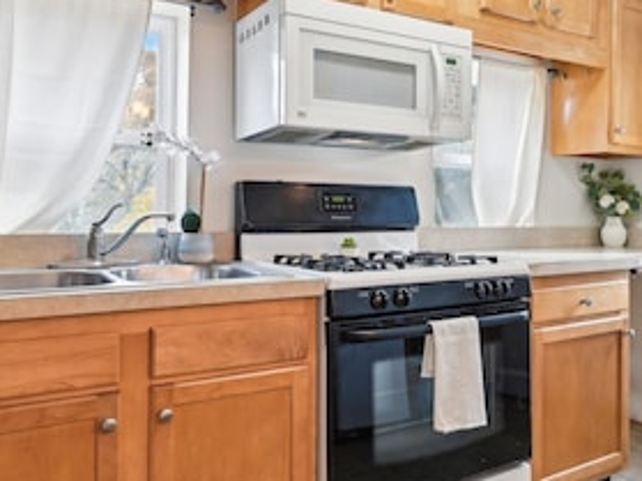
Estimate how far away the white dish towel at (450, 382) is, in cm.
180.6
